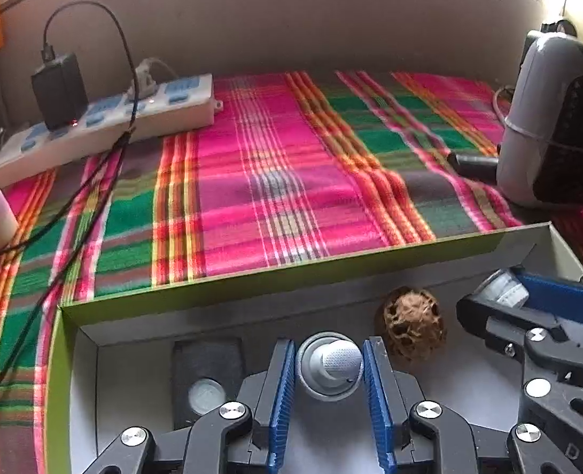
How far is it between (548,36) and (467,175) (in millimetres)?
125

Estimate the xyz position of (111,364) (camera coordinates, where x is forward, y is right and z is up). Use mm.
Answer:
(125, -83, -55)

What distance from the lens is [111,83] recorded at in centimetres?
38.0

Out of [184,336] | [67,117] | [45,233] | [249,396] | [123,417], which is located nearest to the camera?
[249,396]

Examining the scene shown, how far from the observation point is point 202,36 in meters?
0.37

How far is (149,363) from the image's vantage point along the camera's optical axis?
0.13 metres

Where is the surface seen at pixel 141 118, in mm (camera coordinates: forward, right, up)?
(250, -130, 103)

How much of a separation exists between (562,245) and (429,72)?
438 mm

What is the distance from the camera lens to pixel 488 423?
0.340 feet

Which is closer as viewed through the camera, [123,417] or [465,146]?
[123,417]

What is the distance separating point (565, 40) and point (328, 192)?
0.18 m

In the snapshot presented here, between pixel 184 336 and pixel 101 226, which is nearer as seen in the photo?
pixel 184 336

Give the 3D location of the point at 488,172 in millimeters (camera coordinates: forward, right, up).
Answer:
(216, 148, 52)

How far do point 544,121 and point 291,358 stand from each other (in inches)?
7.58

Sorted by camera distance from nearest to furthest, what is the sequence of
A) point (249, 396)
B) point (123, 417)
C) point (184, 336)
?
point (249, 396), point (123, 417), point (184, 336)

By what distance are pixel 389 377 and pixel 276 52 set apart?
1.457 feet

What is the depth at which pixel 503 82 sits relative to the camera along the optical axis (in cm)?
47.8

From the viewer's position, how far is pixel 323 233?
18.1cm

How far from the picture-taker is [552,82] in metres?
0.13

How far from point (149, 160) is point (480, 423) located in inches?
10.71

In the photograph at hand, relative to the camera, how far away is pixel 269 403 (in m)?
0.08

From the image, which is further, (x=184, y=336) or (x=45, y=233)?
(x=45, y=233)

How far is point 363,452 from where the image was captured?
0.10 metres
